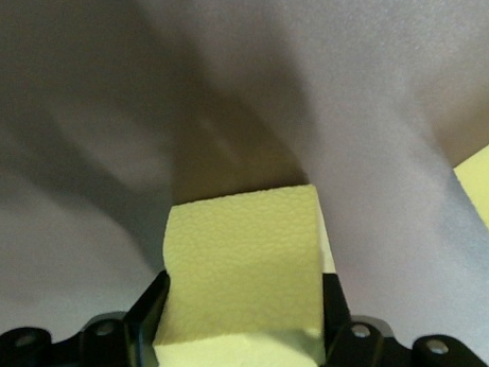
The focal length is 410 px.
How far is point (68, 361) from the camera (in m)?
0.108
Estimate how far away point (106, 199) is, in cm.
16.3
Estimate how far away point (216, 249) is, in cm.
14.0
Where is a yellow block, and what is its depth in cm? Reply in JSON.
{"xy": [247, 256], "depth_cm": 13.5}
